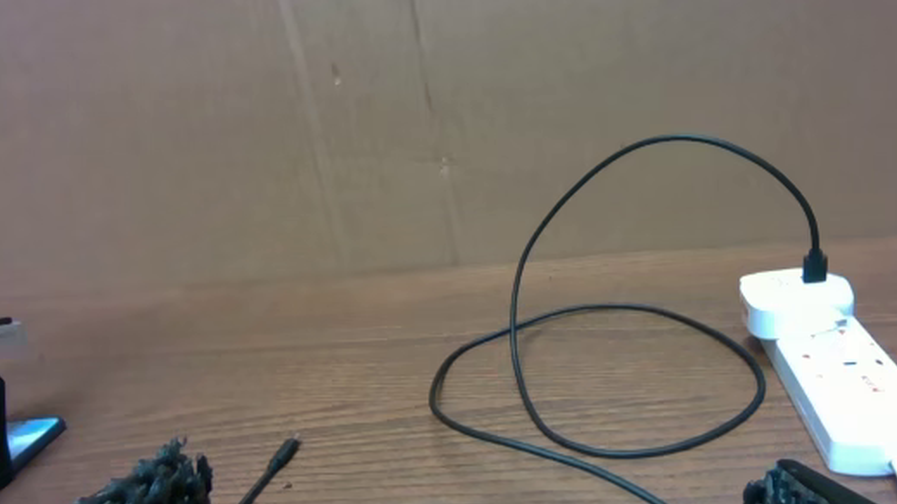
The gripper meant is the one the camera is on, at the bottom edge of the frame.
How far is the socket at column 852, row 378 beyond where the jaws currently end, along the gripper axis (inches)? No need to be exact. Looks like 8 inches.
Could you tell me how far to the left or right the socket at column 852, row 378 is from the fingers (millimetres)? About 218 millimetres right.
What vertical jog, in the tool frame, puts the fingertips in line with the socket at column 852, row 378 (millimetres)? The gripper should go 124 millimetres down.
